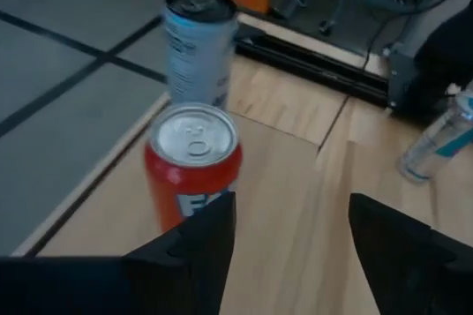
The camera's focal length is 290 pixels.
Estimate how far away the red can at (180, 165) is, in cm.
17.8
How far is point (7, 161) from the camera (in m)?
1.196
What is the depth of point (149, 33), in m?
1.955
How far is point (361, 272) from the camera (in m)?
0.323
